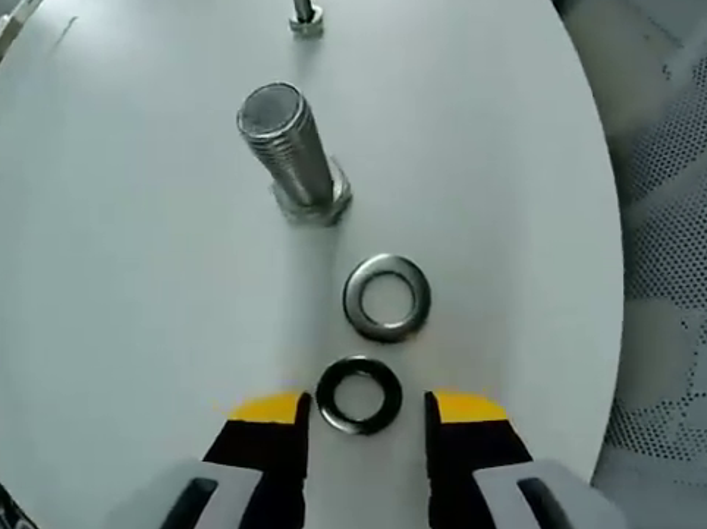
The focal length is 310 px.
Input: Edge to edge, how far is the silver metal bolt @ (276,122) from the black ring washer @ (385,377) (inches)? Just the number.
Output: 2
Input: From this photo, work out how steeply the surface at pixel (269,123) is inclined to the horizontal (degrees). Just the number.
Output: 4
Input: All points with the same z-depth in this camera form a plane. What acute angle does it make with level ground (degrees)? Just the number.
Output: 6
